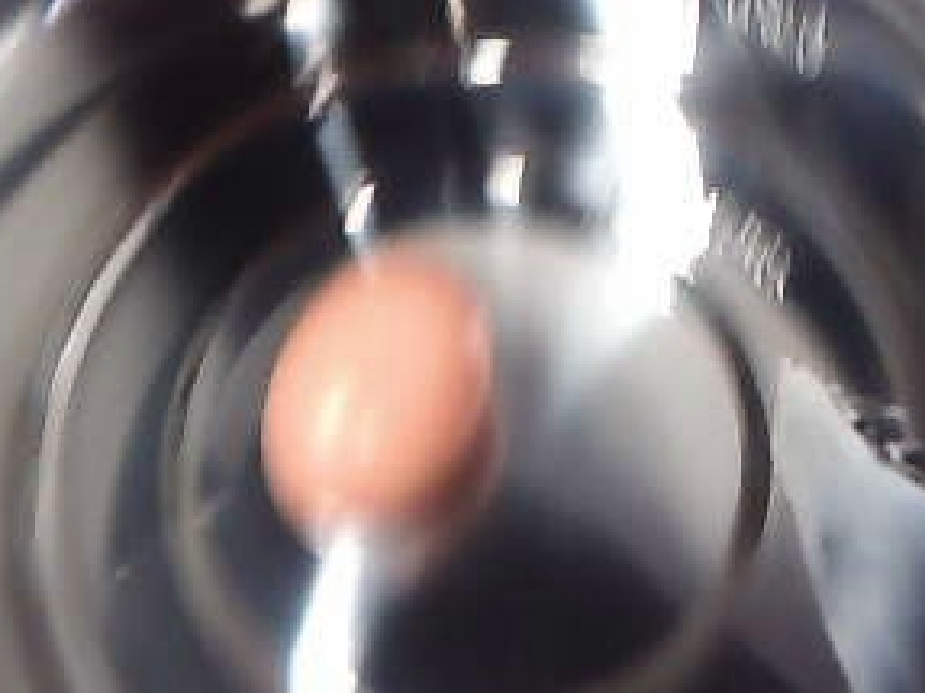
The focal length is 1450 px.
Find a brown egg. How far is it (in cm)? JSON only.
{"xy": [381, 378], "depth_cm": 28.5}
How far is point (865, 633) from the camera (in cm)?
11.8
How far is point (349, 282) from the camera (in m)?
0.301
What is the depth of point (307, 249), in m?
0.341
